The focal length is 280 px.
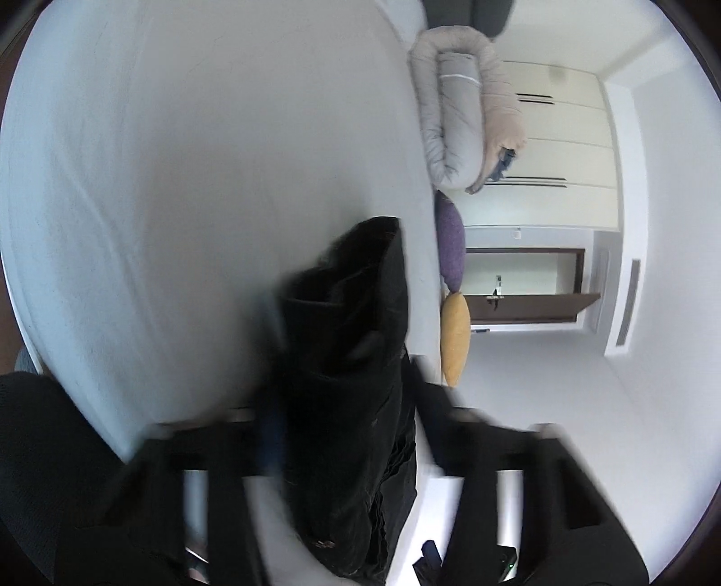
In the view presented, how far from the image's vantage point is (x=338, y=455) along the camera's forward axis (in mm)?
115

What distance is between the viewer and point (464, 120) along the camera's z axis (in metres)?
0.92

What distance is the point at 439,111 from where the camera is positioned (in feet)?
3.17

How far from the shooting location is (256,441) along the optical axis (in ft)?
0.23

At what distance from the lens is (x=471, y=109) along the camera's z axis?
90.7cm

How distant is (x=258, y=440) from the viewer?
0.07 m

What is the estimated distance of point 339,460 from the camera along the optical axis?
0.12m

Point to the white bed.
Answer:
[180,180]
